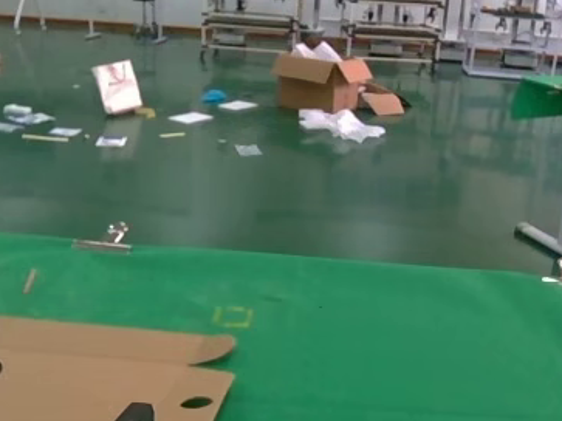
From where the picture was taken, the spot at pixel (496, 118) is about 4.5 m away.
The camera's distance to the spot at pixel (138, 132) is greater than its distance to the spot at pixel (152, 194) by 0.8 m.
Of the spot at pixel (479, 85) and the spot at pixel (505, 208), the shallower in depth is the spot at pixel (505, 208).
